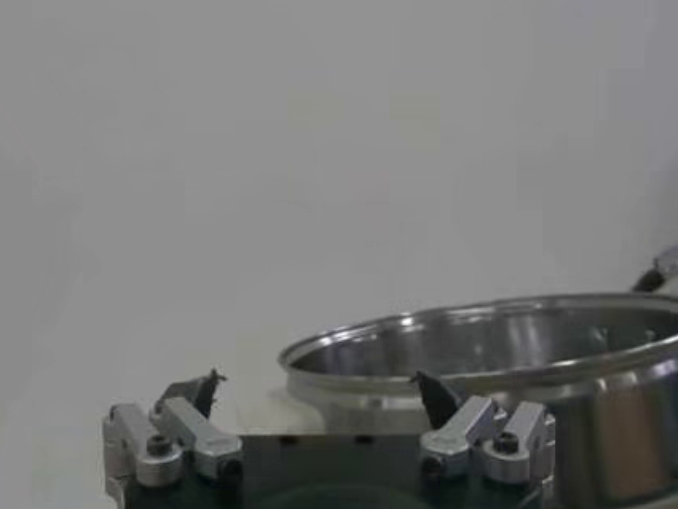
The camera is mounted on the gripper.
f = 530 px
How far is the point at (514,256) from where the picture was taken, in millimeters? 815 mm.
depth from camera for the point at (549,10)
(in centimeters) 81.7 cm.
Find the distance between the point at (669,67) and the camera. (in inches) 34.9 in.
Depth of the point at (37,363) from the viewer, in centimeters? 60.5 cm.
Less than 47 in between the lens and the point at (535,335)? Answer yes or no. Yes.
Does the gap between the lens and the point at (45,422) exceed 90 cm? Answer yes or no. No.
